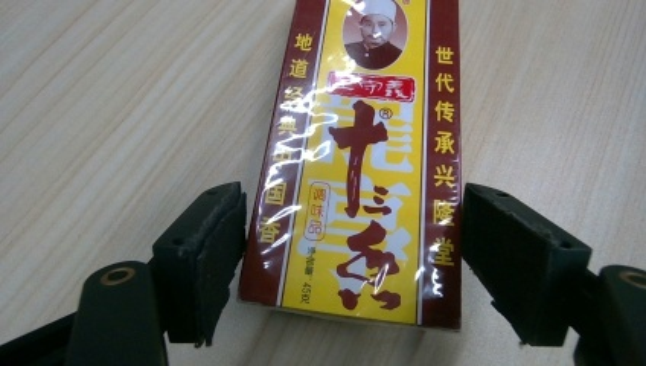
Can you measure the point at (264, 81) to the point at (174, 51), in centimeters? Estimated: 4.4 cm.
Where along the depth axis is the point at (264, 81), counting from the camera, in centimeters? It's 13.7 cm away.
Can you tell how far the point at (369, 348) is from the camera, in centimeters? The camera is 10.4 cm from the point at (369, 348).
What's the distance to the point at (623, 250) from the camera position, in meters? I'd estimate 0.112 m.
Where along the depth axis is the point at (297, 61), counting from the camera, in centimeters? It's about 11.1 cm away.
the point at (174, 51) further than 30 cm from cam No
